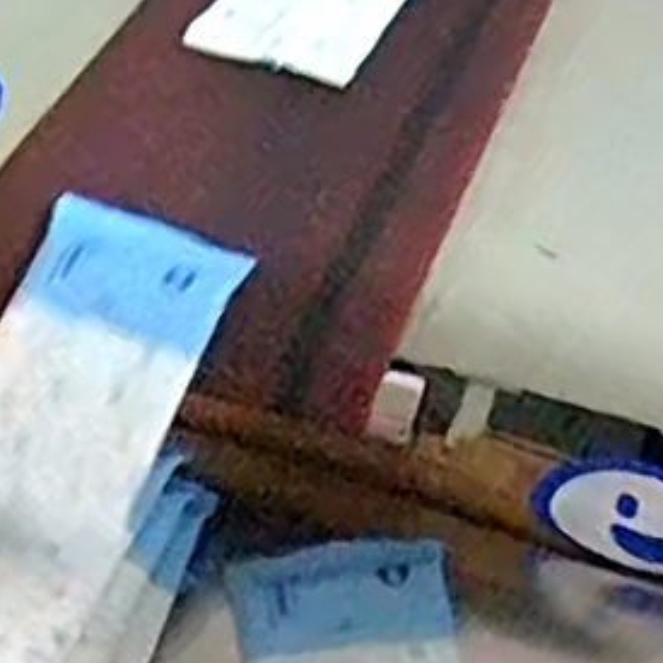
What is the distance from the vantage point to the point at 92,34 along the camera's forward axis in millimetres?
671

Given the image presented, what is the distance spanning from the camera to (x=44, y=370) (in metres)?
0.530

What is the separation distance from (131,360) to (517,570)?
199 millimetres

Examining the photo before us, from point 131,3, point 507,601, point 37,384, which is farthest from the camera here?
point 131,3

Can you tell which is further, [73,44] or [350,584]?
[73,44]

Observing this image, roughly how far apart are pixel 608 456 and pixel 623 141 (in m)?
0.438

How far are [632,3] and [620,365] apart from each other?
0.449 meters

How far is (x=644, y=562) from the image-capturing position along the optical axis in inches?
22.37

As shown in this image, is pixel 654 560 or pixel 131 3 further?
pixel 131 3

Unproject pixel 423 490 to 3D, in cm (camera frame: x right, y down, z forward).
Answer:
(3.9, 6.7, 59.5)

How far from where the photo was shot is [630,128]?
927mm

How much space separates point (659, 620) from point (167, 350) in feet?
0.780

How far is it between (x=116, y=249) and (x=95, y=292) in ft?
0.071

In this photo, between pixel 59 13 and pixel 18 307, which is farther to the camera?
pixel 59 13

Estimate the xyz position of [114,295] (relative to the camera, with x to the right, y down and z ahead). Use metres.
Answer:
(-0.086, -0.014, 0.540)

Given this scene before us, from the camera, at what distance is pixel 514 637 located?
0.626 meters

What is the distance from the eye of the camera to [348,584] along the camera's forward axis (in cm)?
55.3

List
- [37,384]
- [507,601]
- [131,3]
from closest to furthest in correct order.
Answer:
[37,384] < [507,601] < [131,3]

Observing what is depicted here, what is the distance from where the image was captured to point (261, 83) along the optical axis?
65.2 centimetres

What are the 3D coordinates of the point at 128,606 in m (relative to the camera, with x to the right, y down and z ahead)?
(-0.075, 0.101, 0.521)

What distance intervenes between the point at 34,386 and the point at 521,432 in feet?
0.622

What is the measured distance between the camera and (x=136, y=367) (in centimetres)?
52.4

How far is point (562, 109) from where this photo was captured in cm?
92.6
